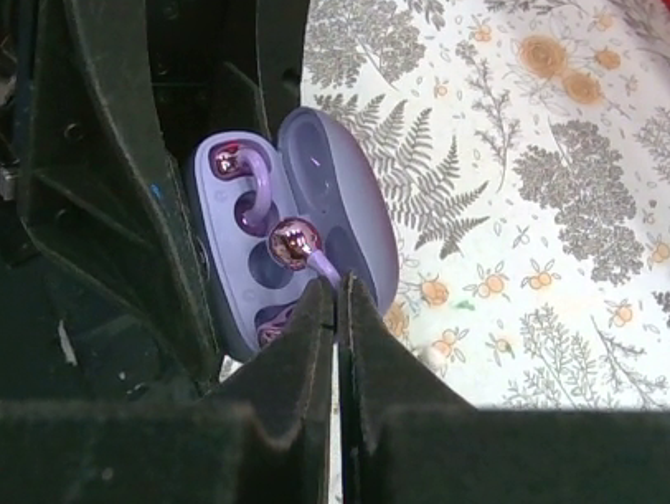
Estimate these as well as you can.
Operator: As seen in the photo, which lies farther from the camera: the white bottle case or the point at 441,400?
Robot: no white bottle case in this image
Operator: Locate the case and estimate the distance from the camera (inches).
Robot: 349,195, 6.5 inches
